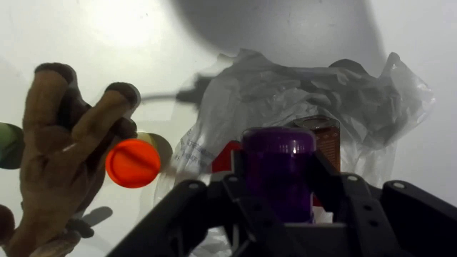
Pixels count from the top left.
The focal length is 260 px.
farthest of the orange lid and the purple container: orange lid
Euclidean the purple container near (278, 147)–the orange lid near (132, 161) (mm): 163
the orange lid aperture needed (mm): 52
